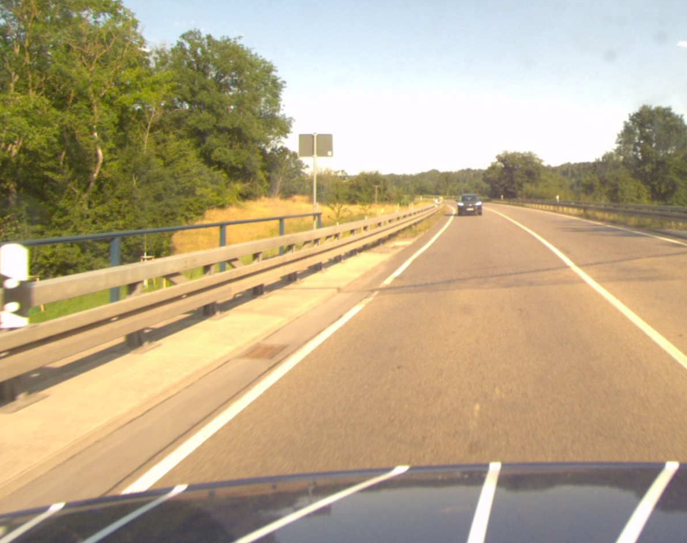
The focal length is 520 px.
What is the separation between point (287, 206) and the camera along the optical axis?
7546 cm

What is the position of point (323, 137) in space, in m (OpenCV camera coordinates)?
(-0.40, -3.37, 13.64)

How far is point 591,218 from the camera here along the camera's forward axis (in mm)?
27746

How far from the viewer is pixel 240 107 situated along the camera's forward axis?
216 feet

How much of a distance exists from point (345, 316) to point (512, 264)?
491cm

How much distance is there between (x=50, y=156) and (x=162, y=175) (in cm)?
737

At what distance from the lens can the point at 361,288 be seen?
401 inches

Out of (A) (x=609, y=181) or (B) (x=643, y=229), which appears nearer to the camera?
(B) (x=643, y=229)

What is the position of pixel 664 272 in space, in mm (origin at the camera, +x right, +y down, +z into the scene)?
(6006, 138, 8742)

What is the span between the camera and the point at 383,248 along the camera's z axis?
55.5 feet

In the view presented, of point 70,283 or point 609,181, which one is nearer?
point 70,283

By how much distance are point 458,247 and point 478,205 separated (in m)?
22.4

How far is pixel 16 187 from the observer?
1267 inches

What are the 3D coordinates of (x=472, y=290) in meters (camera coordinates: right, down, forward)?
(2.30, 0.37, 9.11)

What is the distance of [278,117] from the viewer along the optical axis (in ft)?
259

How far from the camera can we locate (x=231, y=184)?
6928 cm

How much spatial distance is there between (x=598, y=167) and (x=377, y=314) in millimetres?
67742

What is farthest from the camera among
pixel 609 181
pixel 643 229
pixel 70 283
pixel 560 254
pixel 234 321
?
pixel 609 181

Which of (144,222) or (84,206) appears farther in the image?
(144,222)

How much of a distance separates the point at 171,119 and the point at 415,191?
30.1 meters

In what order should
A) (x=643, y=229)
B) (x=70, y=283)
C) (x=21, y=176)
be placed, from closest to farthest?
1. (x=643, y=229)
2. (x=21, y=176)
3. (x=70, y=283)

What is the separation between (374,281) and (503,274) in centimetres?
261

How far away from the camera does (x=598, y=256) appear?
1156 cm
